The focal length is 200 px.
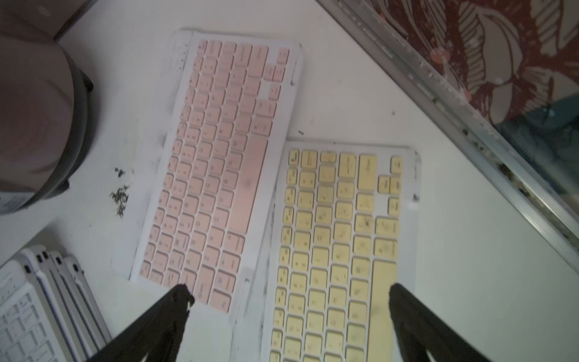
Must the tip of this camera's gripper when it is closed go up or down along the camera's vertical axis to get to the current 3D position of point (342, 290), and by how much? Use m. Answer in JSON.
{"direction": "down", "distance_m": 0.043}

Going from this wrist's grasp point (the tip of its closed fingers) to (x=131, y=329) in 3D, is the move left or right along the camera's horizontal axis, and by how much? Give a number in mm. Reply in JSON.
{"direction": "left", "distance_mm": 53}

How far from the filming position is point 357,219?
7.28 inches

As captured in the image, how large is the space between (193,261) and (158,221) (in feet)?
0.18

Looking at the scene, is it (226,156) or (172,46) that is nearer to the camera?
(226,156)

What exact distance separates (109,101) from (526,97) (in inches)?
16.53

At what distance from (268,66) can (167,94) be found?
0.12 meters

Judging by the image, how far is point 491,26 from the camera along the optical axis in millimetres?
163

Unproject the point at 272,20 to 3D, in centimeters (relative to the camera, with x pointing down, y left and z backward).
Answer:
(-15.4, 1.7, -21.3)

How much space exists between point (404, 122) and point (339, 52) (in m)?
0.09

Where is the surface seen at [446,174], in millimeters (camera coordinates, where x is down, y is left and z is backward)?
(-4, -140, -179)

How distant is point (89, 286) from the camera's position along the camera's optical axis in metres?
0.22

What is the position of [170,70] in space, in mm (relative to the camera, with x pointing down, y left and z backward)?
(-114, 132, -229)

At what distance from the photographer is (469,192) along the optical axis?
0.17 m

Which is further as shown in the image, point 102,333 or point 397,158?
point 102,333

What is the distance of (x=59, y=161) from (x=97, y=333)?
162 mm

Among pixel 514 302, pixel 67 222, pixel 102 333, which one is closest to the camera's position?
pixel 514 302

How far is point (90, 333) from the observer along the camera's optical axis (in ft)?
0.65

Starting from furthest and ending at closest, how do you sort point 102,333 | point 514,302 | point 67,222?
point 67,222 > point 102,333 > point 514,302

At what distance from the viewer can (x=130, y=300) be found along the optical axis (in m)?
0.21

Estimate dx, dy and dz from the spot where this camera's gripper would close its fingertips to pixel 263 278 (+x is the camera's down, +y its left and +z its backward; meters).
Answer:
(0.037, 0.023, -0.096)

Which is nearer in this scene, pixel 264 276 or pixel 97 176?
pixel 264 276

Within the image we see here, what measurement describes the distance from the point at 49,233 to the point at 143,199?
125mm

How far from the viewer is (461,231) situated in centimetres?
17.4

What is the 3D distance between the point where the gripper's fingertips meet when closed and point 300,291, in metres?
0.10

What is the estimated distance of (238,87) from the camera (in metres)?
0.21

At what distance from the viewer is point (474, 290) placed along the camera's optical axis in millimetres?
169
